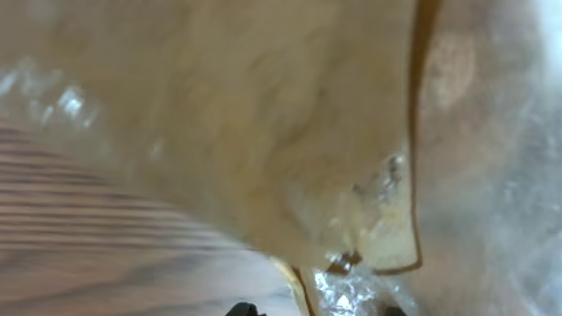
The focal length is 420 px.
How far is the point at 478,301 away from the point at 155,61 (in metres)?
0.114

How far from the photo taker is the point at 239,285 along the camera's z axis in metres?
0.125

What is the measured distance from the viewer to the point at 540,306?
0.127 metres

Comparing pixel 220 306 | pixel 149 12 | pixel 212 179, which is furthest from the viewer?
pixel 220 306

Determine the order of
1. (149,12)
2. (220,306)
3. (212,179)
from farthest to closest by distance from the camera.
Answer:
(220,306) → (212,179) → (149,12)

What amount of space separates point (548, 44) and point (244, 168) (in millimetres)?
76

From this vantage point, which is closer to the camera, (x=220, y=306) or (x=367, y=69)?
(x=367, y=69)

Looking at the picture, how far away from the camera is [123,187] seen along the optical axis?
10.7 cm

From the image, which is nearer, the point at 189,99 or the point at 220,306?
the point at 189,99

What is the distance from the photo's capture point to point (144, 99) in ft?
0.318

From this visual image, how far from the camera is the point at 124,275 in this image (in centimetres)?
12.4

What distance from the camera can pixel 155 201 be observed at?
0.109m

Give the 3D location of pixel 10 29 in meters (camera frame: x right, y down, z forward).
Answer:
(-0.052, -0.025, 0.087)

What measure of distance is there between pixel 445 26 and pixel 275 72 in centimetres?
3.7

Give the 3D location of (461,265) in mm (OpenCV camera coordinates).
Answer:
(53, 32, 118)

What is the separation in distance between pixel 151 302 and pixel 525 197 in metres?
0.114

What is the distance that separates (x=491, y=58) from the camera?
0.091m

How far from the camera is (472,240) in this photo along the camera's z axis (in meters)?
0.114

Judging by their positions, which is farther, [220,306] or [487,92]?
[220,306]

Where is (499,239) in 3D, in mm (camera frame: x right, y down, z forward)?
(63, 24, 115)

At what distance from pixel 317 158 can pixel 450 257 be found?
0.167 ft

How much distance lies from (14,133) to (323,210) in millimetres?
74

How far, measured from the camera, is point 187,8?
0.086m
